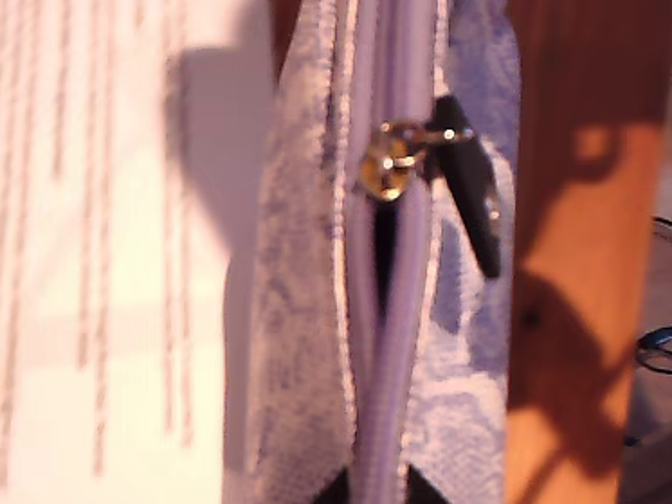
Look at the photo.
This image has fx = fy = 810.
From where this photo was taken, how far away is the zipper at (393, 324)? (in cm) Number only.
=> 10.9
From where this photo was taken, how far away is pixel (526, 319)? (in cm) Number only.
=> 24.0
From where this photo was taken, how far away is pixel (370, 405)? (in cm) Number only.
=> 10.6
From where this photo was taken, how far away is pixel (161, 85)? (in cm) Number only.
=> 24.5
From where this photo was taken, how far away is pixel (290, 17)? (in cm) Number only.
=> 26.9
From where this photo was taken, how far away is pixel (528, 396)? (in cm) Number only.
=> 22.8
10 cm: is pixel (8, 353) farther than that from the camera? (Y/N)
=> Y.
